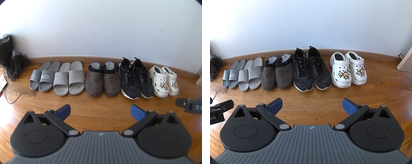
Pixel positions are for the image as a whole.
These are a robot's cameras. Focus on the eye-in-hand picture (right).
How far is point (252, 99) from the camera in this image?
465mm

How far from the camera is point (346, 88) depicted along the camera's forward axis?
545mm

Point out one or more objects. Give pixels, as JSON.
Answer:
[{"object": "white wall", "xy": [311, 25]}]

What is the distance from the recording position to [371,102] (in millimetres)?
492
